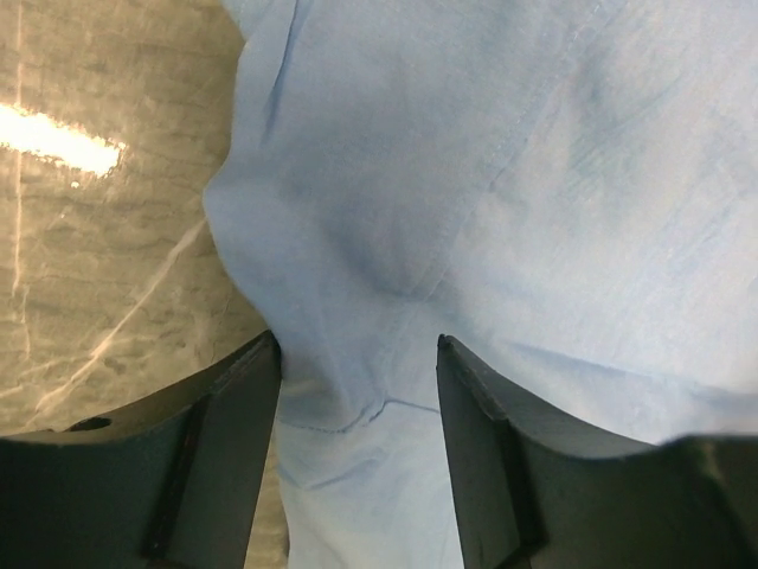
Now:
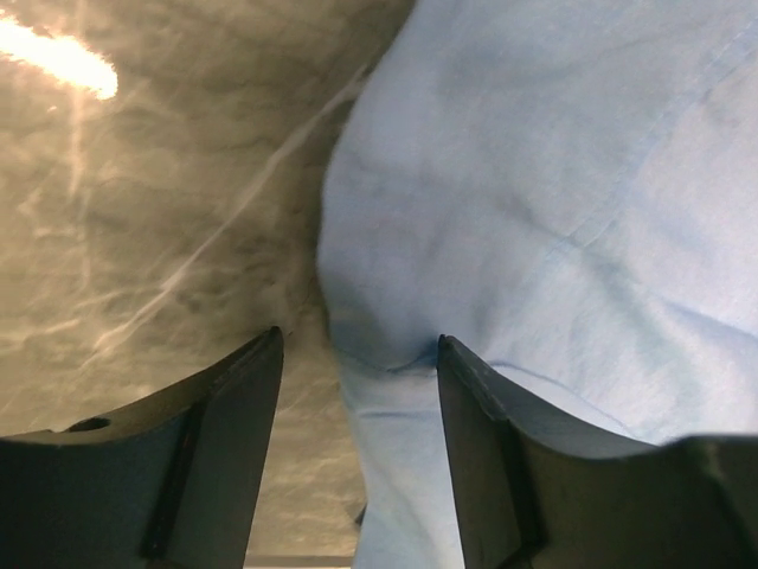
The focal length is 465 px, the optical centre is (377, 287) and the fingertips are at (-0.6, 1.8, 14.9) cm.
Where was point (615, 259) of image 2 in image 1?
[451, 309]
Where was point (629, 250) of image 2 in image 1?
[462, 302]
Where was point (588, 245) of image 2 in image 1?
[426, 300]
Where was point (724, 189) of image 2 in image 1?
[536, 250]
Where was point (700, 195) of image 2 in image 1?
[518, 256]
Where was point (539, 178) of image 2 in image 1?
[375, 253]
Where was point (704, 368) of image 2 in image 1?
[557, 395]
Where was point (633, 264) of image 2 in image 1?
[468, 313]
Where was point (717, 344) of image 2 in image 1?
[562, 376]
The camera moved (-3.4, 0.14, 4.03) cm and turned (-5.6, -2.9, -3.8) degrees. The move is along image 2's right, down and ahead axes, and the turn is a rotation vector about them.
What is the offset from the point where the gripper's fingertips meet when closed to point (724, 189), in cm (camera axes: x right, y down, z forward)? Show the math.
In image 1: (536, 250)
Lens distortion: small
Without the rotation = (536, 250) rotated by (5.6, 2.9, 3.8) degrees = (569, 214)
Parallax in x = 569 - 724 = -155 px
Pixels from centre = 569 - 377 = 192 px
Depth = (focal length * move right - pixels from centre * move ahead) / parallax = (465 * (-3.4) - 192 * 4.03) / (-155) = (-1581 - 773.76) / (-155) = -2354.76 / (-155) = 15.2 cm
Right of the camera ≈ 11.5 cm
Down from the camera ≈ -3.3 cm
From the fingertips = (right, down, depth) - fingertips = (11.5, -3.3, 15.2) - (-0.6, 1.8, 14.9) = (12.1, -5.1, 0.3) cm
Between the fingers? no
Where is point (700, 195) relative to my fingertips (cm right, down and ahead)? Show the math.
In image 1: (518, 256)
Lens distortion: small
Without the rotation = (518, 256) rotated by (5.6, 2.9, 3.8) degrees = (549, 220)
Parallax in x = 549 - 700 = -151 px
Pixels from centre = 549 - 377 = 172 px
Depth = (focal length * move right - pixels from centre * move ahead) / parallax = (465 * (-3.4) - 172 * 4.03) / (-151) = (-1581 - 693.16) / (-151) = -2274.16 / (-151) = 15.1 cm
Right of the camera ≈ 10.7 cm
Down from the camera ≈ -3.0 cm
From the fingertips = (right, down, depth) - fingertips = (10.7, -3.0, 15.1) - (-0.6, 1.8, 14.9) = (11.3, -4.8, 0.2) cm
Between the fingers? no
